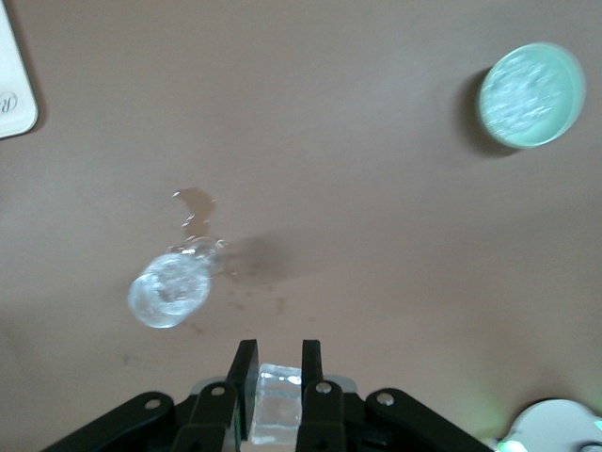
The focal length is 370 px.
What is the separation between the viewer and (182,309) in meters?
0.435

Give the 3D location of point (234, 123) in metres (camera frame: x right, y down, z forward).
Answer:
(-0.103, -0.156, 0.549)

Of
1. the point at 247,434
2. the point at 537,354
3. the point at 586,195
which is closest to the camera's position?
the point at 247,434

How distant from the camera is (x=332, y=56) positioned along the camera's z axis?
1.758ft

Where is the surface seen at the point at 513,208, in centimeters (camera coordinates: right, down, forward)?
(33.1, -3.0, 57.0)

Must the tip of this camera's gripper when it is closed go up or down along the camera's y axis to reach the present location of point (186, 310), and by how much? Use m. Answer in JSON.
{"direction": "down", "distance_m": 0.040}

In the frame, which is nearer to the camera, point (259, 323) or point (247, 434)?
point (247, 434)

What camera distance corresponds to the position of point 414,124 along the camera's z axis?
0.550 meters

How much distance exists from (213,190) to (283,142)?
0.428 feet

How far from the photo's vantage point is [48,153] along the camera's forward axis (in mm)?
553

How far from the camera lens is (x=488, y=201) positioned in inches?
22.37

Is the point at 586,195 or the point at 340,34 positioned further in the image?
the point at 586,195

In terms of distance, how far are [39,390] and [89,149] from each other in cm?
41.8

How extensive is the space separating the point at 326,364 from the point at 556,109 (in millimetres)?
522

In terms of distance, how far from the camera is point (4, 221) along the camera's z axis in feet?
1.864

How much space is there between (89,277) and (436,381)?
0.601 m

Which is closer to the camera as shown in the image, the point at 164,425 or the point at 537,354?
the point at 164,425

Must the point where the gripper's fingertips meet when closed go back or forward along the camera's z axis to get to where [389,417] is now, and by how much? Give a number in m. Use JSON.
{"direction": "back", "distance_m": 0.063}

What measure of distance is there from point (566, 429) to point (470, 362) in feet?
0.531

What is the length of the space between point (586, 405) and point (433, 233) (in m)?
0.415

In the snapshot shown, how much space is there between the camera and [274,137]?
0.552m

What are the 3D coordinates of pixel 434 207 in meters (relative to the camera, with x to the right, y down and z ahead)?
(0.205, -0.031, 0.569)

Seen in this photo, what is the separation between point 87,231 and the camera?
571 mm

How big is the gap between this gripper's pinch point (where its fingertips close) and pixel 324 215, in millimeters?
417

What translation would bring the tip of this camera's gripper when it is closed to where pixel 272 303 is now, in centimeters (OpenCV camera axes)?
(-3.9, 6.4, 42.8)

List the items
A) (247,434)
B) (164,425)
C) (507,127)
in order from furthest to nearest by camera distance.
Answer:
(507,127)
(247,434)
(164,425)

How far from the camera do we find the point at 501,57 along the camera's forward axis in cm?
53.6
